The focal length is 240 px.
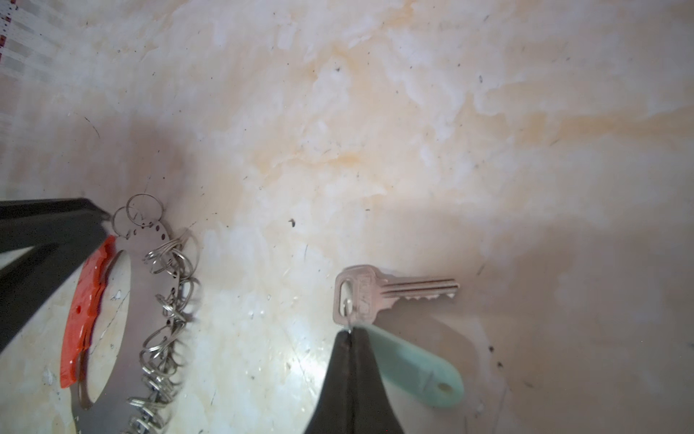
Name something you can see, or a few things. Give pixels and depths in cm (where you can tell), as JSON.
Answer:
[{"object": "marbled cream table", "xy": [375, 131], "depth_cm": 12.0}, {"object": "flat grey keyring", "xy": [145, 286]}, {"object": "smooth teal oval tag", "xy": [416, 370], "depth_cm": 9.8}, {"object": "keys", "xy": [375, 291], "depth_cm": 10.3}]

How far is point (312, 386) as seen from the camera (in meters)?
0.117

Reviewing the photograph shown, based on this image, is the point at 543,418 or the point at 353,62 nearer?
the point at 543,418

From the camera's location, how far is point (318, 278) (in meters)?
0.123

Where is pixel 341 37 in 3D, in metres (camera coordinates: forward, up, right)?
(0.135, 0.091, -0.005)

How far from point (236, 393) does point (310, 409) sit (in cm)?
4.8

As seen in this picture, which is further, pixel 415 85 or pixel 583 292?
pixel 415 85

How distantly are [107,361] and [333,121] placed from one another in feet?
0.788

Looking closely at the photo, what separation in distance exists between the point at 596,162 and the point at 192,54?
25.4 centimetres

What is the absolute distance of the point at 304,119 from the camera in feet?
0.454

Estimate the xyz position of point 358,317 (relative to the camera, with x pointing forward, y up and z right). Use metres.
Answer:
(0.102, -0.042, 0.003)

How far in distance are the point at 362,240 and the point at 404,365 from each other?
0.052 m

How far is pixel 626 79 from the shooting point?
3.34 inches

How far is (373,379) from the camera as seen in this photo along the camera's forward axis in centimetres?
6.9

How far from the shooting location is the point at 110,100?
23.4 cm

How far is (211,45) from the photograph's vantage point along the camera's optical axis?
18.2 centimetres

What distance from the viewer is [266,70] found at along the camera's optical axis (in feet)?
0.509

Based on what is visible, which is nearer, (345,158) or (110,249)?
(345,158)
